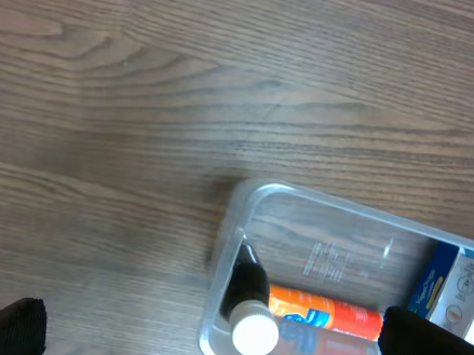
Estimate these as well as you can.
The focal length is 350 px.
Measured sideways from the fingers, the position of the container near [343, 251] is 12.8cm to the right.
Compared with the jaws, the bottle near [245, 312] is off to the right.
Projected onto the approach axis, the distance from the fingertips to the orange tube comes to 16.8cm.
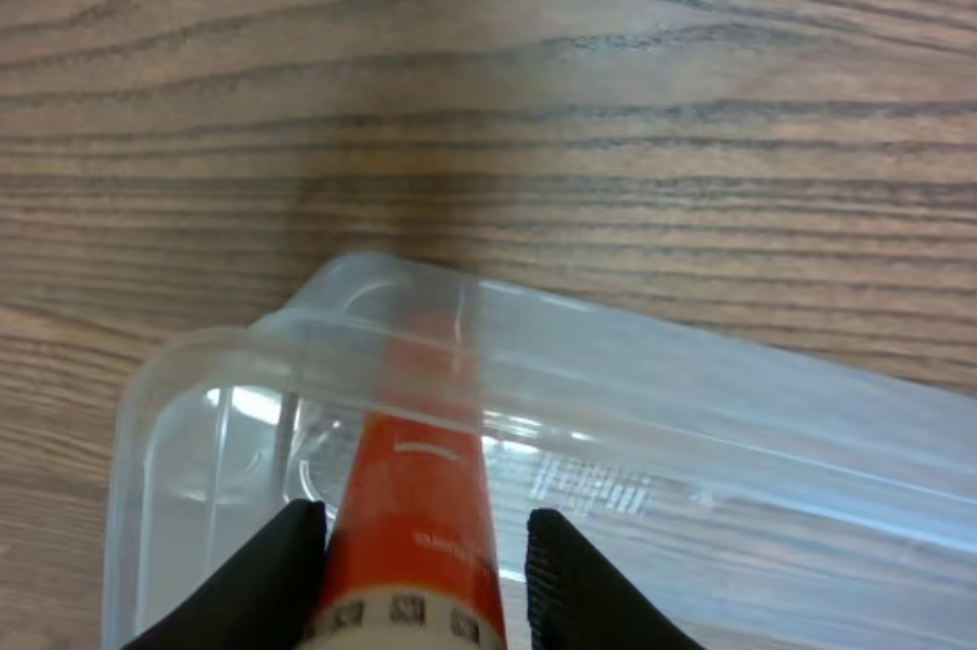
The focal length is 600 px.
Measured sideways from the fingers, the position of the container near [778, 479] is 12.6cm to the right.
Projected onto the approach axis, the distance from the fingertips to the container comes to 9.2cm.
